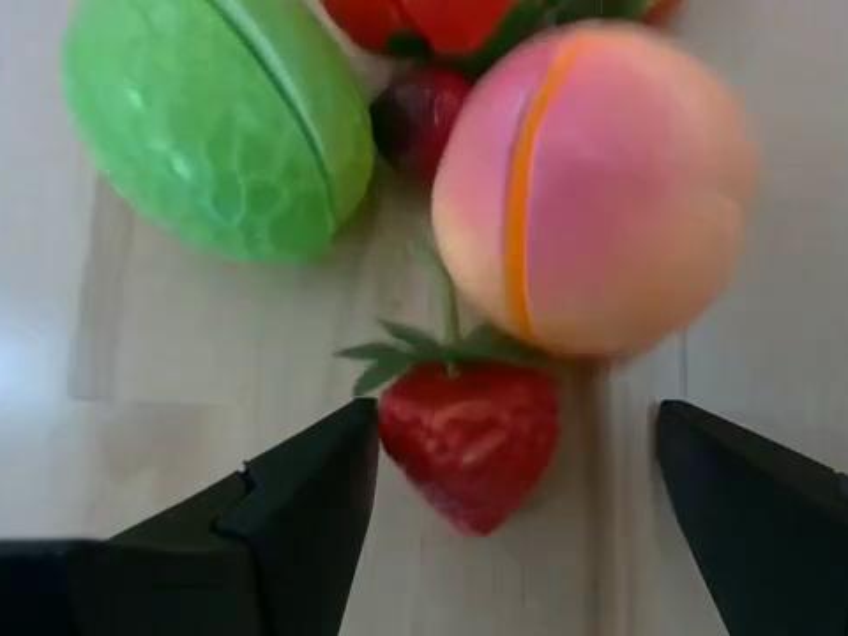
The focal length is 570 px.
<question>Would moving the green fruit at <219, 121> leftward in the camera view bring it horizontally closer to the little red strawberry at <467, 439>? Format: JSON</question>
<answer>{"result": "no"}</answer>
<question>If this image had been mistakenly mirrored left-to-right, on which side of the green fruit at <219, 121> would the little red strawberry at <467, 439> appear, left or right? Format: JSON</question>
<answer>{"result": "left"}</answer>
